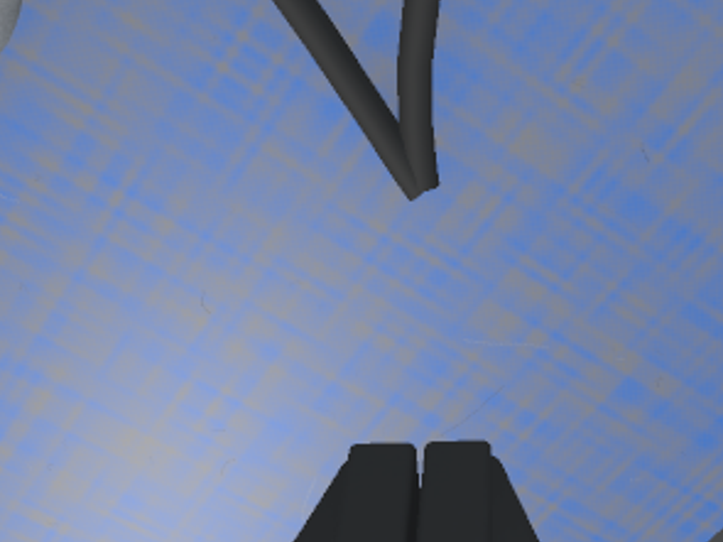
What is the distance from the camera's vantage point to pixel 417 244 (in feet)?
0.627

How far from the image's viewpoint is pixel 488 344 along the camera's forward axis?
0.659 ft

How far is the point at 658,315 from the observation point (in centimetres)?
19.4

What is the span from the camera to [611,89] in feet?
0.569

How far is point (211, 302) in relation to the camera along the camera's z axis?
0.201 meters

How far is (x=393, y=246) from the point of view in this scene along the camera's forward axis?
7.55 inches

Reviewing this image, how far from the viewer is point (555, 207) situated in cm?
18.5

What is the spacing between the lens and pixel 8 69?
181 mm

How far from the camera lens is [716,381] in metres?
0.201
